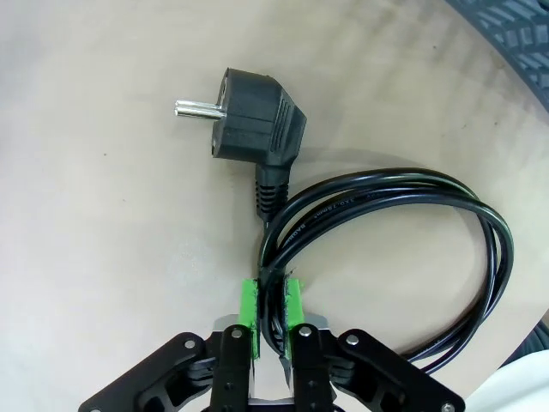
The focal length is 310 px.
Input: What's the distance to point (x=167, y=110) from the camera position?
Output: Around 14.2 cm.
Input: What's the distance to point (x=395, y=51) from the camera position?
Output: Around 13.2 cm.
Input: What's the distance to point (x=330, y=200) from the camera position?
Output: Around 14.6 cm.
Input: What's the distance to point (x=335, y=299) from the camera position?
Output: Around 17.5 cm.
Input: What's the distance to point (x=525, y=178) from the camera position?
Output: Around 15.1 cm.
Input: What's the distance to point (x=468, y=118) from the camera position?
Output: Around 14.2 cm.
